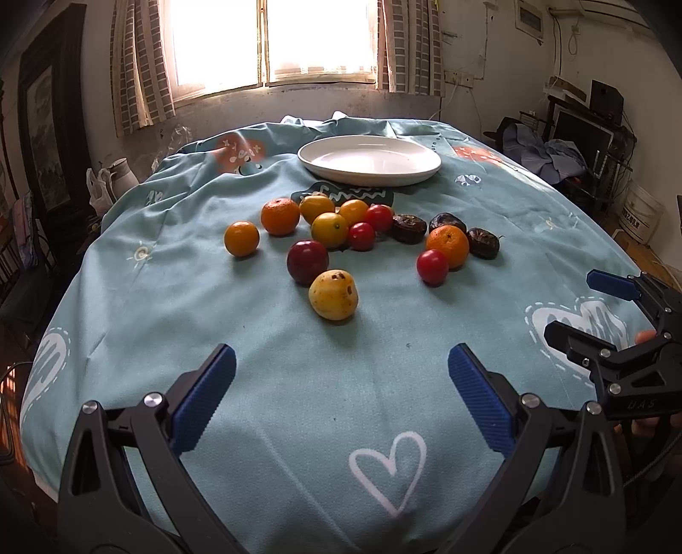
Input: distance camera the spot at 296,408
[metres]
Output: 0.146 metres
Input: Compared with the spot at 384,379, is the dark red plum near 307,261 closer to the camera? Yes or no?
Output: no
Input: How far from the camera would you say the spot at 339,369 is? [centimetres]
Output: 17.0 centimetres
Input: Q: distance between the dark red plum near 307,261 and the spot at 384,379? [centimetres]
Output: 11.7 centimetres
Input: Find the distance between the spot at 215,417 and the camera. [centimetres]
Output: 13.5 centimetres
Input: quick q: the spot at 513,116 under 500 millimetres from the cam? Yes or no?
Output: no
